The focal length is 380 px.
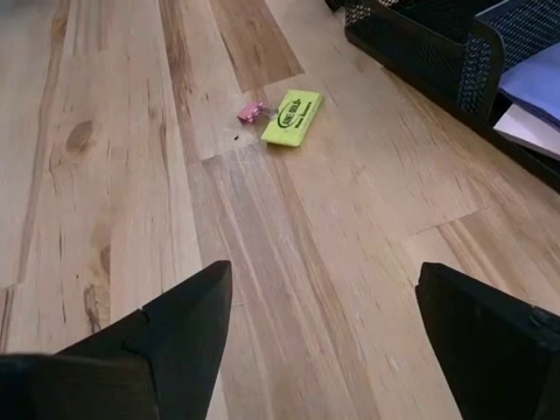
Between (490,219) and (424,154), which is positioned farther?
(424,154)

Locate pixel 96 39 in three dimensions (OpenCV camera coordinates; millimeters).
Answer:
(-158, -147, 330)

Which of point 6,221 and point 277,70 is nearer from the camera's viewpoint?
point 6,221

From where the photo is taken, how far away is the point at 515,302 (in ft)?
0.247

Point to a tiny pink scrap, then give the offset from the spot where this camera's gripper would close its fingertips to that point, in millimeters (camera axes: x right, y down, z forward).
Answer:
(251,113), offset (-31, -76, 119)

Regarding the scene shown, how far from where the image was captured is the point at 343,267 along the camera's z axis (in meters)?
0.164

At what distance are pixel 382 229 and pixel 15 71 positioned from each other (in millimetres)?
329

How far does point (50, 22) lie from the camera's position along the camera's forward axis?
1.201 feet

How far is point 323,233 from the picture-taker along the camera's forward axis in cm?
17.6

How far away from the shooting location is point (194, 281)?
89 millimetres

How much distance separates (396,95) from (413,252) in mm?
106

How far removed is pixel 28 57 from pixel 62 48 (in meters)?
0.030

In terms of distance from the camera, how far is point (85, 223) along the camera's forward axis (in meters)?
0.206

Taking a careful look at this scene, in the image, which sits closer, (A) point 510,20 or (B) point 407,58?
(A) point 510,20

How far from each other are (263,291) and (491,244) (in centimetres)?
10.0

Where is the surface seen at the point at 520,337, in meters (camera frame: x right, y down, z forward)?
(0.041, 0.022, 0.063)

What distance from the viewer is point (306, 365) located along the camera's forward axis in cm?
14.4

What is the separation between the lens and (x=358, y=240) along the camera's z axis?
0.560 feet
